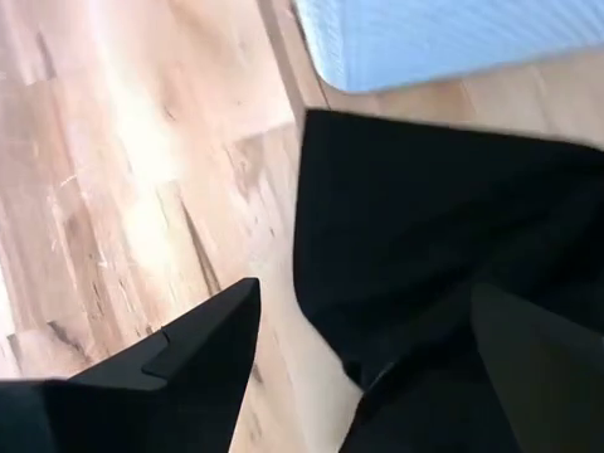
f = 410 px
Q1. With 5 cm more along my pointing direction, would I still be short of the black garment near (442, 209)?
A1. yes

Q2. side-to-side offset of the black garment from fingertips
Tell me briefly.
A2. Something like 4.5 cm to the right.

